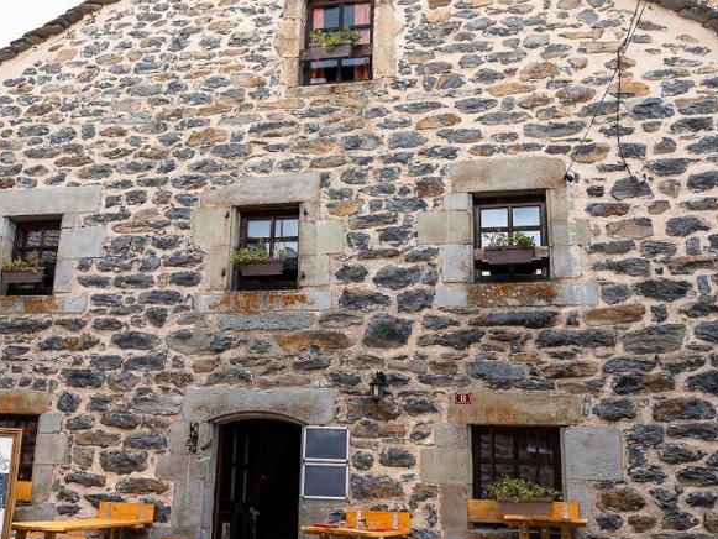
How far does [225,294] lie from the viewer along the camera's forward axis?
23.1ft

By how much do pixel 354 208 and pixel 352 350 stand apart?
1267 mm

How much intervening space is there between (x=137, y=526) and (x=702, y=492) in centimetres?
428

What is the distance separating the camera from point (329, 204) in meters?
7.14

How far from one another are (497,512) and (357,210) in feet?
8.89

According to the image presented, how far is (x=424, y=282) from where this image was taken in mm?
6749

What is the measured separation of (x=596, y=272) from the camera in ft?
21.5

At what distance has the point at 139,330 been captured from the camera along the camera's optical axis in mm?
7098

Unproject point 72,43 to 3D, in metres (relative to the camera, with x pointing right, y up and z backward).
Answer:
(-3.02, 2.38, -8.25)

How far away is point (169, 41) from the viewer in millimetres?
8060

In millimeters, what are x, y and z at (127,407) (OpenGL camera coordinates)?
(-2017, -1202, -6897)

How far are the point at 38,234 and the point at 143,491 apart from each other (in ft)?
9.45

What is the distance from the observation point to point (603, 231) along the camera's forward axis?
6646 millimetres

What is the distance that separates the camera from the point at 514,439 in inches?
253

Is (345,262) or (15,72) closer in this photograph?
(345,262)

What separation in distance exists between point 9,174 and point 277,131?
2811mm

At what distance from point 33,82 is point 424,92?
13.4ft

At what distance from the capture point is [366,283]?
6841 mm

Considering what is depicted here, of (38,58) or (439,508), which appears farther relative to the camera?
(38,58)

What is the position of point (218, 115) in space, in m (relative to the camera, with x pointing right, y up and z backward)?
(-1.36, 1.48, -7.66)

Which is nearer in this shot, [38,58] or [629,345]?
[629,345]
